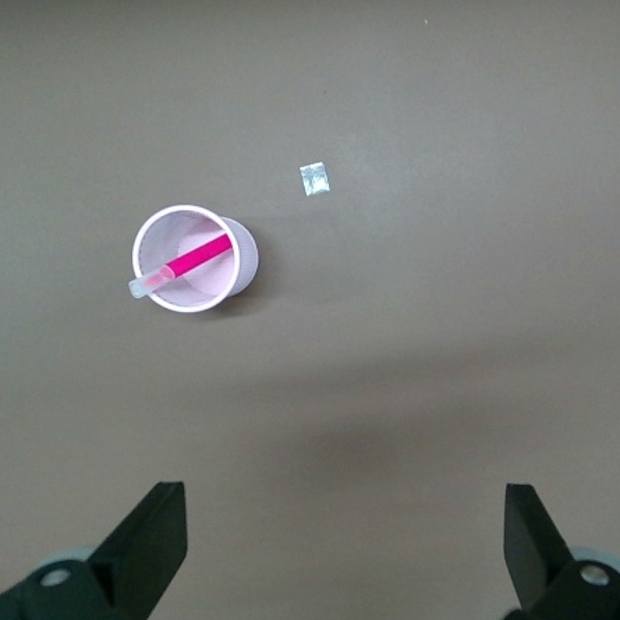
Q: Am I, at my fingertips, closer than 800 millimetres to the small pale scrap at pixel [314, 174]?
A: yes
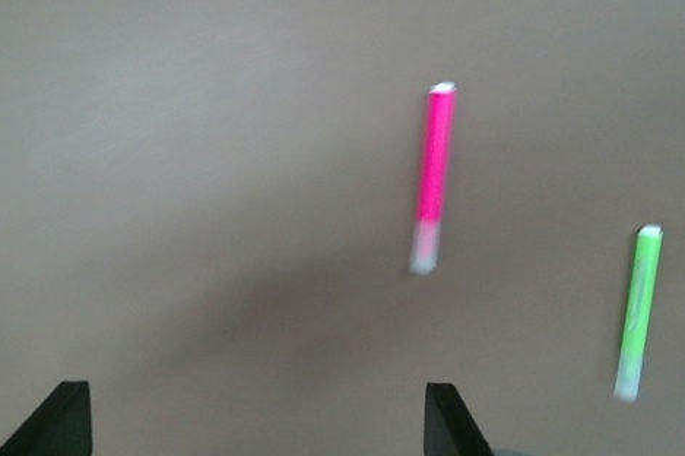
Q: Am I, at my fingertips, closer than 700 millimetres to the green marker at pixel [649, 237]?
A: yes
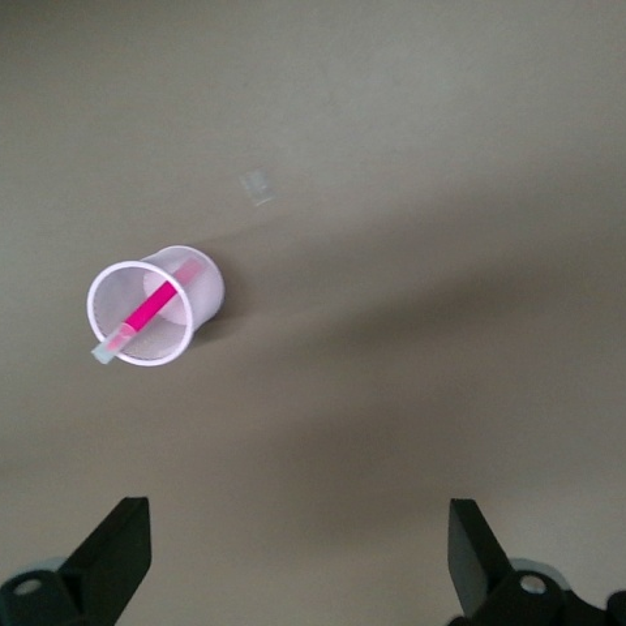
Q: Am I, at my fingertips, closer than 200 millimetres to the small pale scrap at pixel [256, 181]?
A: no
